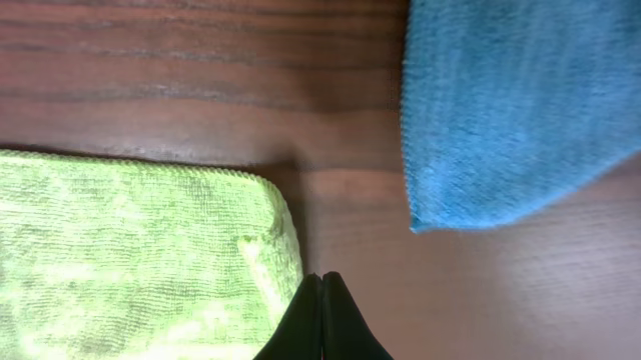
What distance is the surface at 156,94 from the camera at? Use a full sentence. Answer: The camera sees the surface at 156,94 at a depth of 0.124 metres.
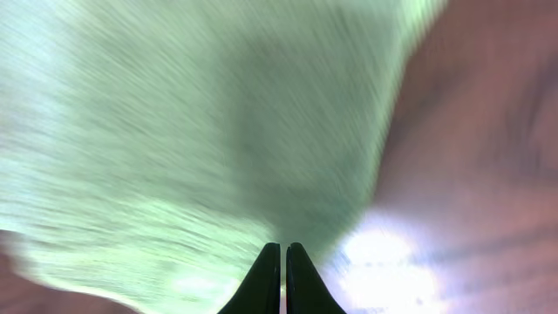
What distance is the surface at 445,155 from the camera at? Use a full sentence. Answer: The camera sees the surface at 445,155 at a depth of 0.113 metres.
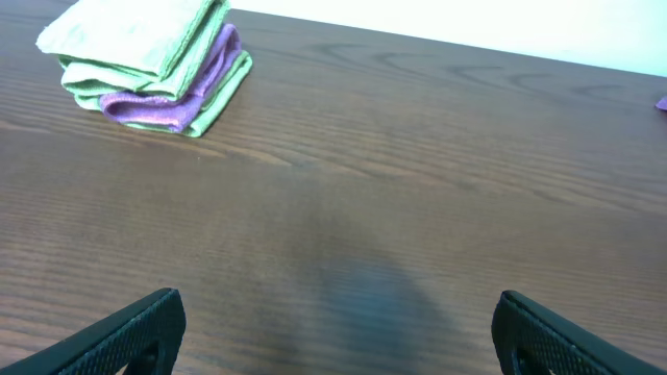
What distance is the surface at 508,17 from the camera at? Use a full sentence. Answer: The camera sees the surface at 508,17 at a depth of 0.555 metres.
